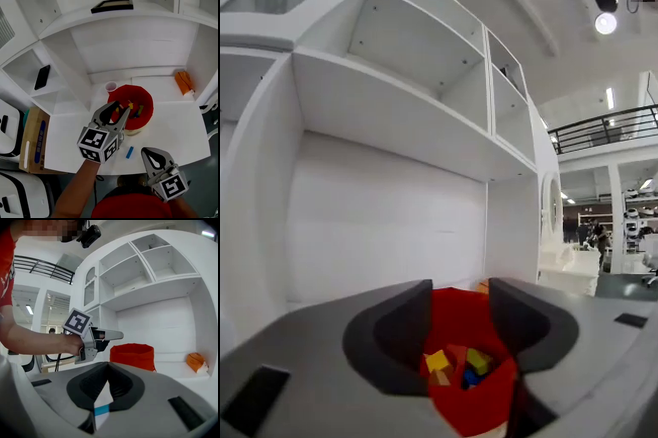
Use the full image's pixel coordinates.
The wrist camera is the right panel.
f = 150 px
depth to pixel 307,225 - 0.292 metres
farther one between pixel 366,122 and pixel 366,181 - pixel 366,181
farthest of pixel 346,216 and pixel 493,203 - pixel 493,203
